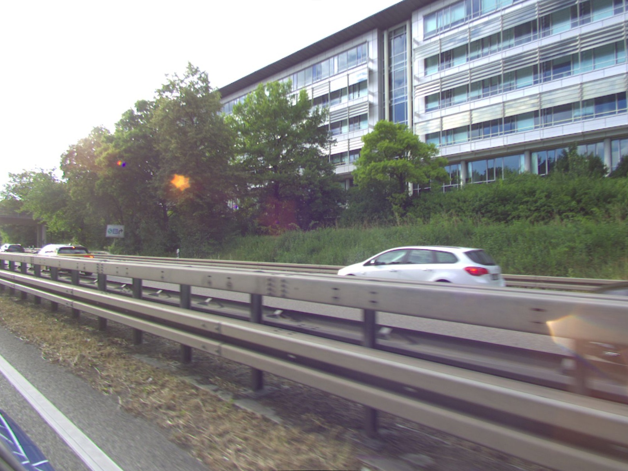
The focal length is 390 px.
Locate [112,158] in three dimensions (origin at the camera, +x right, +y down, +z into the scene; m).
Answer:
(-15.16, -5.64, 29.60)

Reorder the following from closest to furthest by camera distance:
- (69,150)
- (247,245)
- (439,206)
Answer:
(439,206) < (247,245) < (69,150)

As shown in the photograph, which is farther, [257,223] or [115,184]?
[257,223]

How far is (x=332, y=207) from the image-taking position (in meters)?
31.9

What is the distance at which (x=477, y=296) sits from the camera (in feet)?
27.9

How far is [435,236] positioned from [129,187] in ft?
81.5

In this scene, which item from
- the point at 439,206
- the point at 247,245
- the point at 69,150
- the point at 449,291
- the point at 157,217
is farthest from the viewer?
the point at 69,150

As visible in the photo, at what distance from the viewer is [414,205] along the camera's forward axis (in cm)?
2671

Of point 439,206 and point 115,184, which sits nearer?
point 439,206

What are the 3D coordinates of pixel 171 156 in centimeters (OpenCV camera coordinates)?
(-971, -526, 2681)

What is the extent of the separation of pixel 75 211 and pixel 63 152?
7446 millimetres

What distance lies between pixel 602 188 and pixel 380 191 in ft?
55.9

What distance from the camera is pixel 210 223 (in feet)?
94.9

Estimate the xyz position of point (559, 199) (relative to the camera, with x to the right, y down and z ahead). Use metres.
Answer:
(11.66, -1.63, 18.42)

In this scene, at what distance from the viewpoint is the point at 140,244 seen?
122ft

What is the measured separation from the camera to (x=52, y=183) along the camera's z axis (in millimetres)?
46503

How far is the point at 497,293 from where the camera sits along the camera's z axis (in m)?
8.33

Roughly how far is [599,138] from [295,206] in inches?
910

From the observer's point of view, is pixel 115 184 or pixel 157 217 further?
pixel 157 217

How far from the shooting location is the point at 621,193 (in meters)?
17.2

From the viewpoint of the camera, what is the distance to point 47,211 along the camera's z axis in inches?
1713

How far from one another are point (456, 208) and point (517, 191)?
10.9 ft

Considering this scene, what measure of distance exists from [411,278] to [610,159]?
26550 mm
